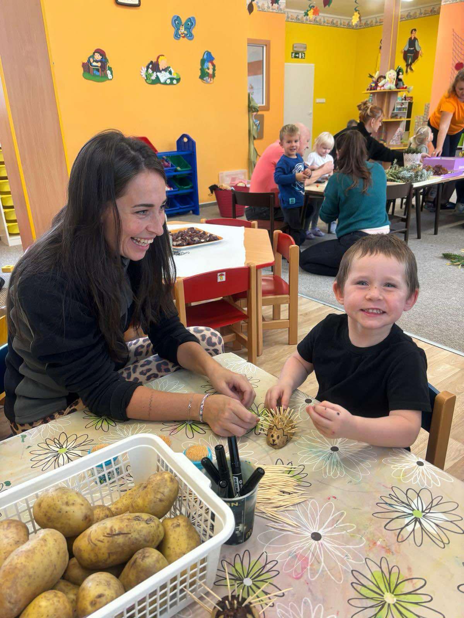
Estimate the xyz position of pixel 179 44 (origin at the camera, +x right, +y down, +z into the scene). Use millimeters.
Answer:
(-671, -3412, 5820)

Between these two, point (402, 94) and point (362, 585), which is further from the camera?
point (402, 94)

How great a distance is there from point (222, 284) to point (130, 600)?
6.11ft

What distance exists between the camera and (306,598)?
2.04 feet

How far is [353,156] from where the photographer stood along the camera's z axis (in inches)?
140

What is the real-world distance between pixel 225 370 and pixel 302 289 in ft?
9.12

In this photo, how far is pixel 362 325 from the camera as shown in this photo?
1130mm

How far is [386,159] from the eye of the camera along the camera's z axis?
5.53m

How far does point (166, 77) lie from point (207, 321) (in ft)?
15.2

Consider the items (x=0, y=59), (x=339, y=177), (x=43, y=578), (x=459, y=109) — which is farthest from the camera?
(x=459, y=109)

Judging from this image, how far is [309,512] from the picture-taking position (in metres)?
0.77

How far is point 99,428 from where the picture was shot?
3.37 ft

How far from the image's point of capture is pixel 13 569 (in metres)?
0.50

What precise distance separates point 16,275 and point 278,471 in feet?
2.59

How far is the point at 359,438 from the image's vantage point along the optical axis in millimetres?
917

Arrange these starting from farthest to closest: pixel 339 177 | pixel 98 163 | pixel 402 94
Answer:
pixel 402 94, pixel 339 177, pixel 98 163

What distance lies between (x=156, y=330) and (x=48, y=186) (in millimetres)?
2308

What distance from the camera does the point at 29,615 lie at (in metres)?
0.48

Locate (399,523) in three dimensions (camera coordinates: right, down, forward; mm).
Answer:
(274, 352, 737)

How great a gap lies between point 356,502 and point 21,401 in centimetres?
90

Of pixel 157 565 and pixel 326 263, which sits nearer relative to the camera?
pixel 157 565

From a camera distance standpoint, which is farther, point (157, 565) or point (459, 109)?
point (459, 109)

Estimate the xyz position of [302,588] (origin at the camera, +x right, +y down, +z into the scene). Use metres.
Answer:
(0.10, 0.40, 0.64)
